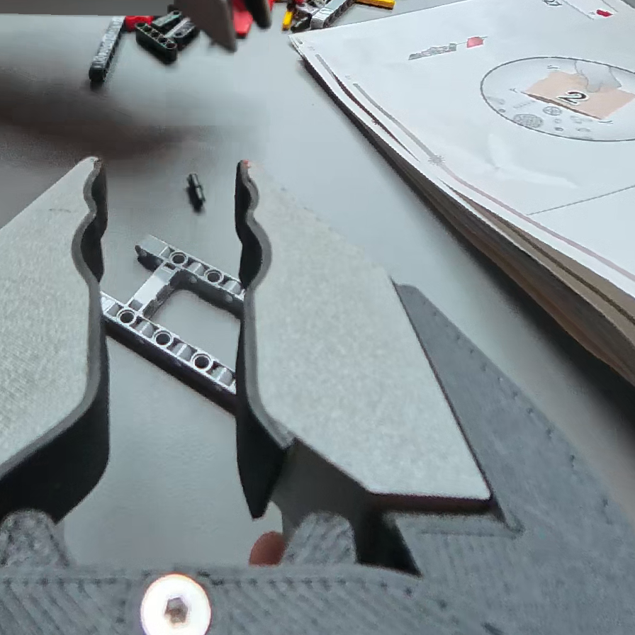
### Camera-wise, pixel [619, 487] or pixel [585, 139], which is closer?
pixel [619, 487]

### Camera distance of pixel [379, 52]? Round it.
approx. 32 cm

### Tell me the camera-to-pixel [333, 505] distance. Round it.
approx. 7 cm

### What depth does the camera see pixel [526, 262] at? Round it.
approx. 22 cm

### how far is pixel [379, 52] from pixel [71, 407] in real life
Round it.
approx. 30 cm

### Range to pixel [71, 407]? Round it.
approx. 7 cm

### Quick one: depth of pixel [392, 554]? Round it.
approx. 7 cm

